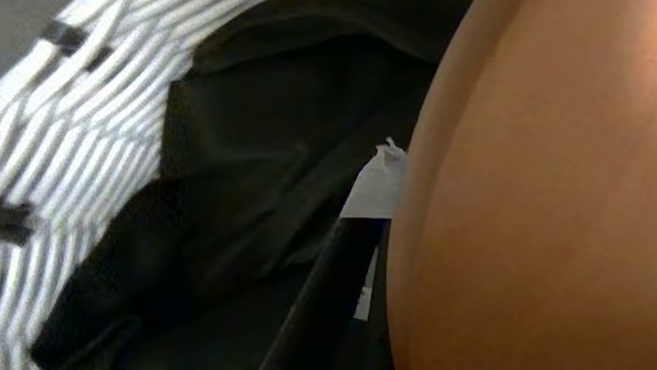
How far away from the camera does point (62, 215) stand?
23.1 centimetres

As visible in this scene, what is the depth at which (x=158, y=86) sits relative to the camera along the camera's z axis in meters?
0.220

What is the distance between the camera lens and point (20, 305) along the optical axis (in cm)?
23.8

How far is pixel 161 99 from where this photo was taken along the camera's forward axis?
22.5 centimetres

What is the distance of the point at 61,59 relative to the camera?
19.6 cm

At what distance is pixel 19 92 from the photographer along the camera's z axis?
196mm

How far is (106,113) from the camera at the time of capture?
0.218 metres

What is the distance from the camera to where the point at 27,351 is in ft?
0.807
